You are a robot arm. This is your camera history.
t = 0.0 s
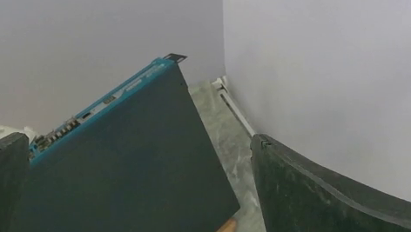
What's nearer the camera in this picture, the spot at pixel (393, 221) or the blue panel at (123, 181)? Going with the spot at pixel (393, 221).
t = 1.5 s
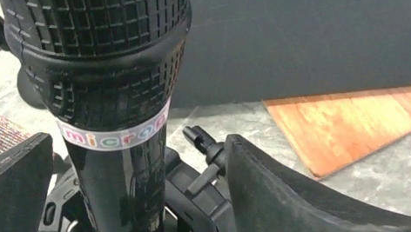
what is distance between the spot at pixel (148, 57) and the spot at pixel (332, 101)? Roughly 432 millimetres.
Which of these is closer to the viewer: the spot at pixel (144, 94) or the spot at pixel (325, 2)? The spot at pixel (144, 94), I think.
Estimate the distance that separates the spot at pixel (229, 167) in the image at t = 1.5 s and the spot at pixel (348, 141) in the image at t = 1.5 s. Roughly 366 millimetres.
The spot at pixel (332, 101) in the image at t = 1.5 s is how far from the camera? 481 millimetres or so.
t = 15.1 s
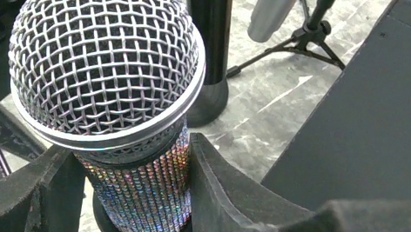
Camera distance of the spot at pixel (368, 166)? About 355 millimetres from the camera.
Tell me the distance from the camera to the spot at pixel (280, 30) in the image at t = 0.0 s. It's about 585 millimetres away.
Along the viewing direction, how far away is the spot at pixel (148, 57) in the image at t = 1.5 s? Approximately 81 millimetres.
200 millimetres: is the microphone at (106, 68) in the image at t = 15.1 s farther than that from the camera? no
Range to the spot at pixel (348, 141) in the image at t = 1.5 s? The camera is 465 millimetres from the spot at pixel (348, 141) in the image at t = 1.5 s.
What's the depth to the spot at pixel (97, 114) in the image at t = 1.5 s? It's about 91 millimetres away.
